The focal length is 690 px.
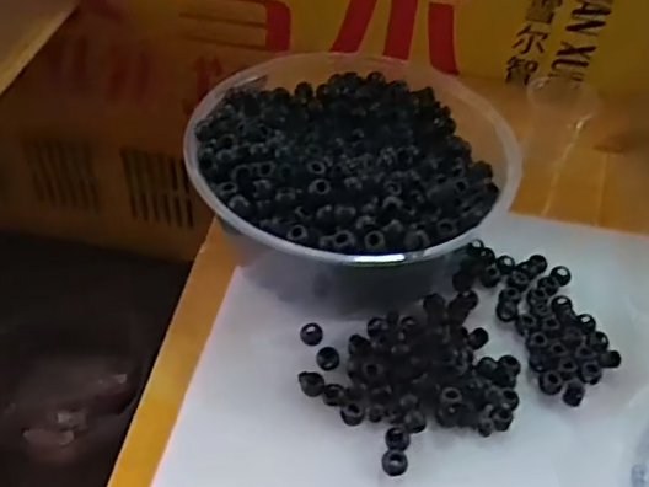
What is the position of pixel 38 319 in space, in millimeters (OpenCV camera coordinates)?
(-508, 134, 1233)

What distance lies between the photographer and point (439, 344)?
50.4 cm

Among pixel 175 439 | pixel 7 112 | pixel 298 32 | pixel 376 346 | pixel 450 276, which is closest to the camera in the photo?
pixel 175 439

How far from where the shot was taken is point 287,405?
1.547 ft

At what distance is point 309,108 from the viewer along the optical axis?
1.981 ft

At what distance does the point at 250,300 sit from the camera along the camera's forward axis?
1.722 feet

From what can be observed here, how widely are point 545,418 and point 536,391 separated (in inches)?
0.84

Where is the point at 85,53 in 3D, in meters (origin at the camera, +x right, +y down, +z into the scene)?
(-0.301, -0.239, 0.873)

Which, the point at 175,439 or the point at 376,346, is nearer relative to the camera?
the point at 175,439

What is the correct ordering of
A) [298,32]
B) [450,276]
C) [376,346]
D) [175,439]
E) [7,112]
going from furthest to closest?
[7,112], [298,32], [450,276], [376,346], [175,439]

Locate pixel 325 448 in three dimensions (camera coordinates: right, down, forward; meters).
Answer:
(0.000, 0.135, 0.458)

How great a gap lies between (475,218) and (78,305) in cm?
94.8

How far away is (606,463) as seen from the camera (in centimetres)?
46.2

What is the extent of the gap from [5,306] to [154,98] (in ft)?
1.807

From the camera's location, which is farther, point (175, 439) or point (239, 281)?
point (239, 281)

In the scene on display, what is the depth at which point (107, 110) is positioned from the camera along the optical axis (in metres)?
0.944

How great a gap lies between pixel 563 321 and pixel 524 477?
0.134 meters

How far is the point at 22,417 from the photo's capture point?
1028mm

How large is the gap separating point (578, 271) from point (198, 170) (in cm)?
32.0

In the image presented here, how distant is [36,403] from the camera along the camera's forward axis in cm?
104.9

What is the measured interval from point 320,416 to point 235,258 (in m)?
0.155

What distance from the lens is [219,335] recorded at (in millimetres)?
501

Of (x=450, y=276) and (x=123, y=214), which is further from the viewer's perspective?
(x=123, y=214)
